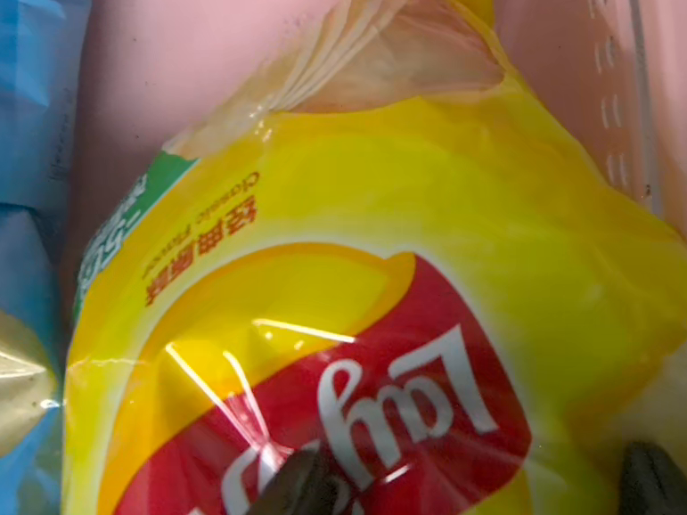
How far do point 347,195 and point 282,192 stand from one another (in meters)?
0.01

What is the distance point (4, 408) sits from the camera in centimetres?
17.3

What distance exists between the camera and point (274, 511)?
0.279 feet

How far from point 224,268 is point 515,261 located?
0.149ft

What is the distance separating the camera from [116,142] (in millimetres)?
209

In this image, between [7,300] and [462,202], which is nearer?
[462,202]

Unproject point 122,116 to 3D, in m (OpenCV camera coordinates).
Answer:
(-0.069, -0.044, 0.208)

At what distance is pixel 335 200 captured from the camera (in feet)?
0.30

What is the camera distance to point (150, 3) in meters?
0.20

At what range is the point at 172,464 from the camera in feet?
0.32

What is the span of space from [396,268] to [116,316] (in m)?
0.06

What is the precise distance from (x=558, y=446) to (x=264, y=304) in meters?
0.04

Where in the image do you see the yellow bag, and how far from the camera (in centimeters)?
[429,217], 8.5 centimeters

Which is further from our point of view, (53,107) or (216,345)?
(53,107)

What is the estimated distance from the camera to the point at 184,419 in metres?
0.10

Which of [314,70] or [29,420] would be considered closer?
[314,70]

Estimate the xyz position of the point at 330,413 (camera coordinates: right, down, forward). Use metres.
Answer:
(-0.001, 0.019, 0.086)

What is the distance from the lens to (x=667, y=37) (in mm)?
101
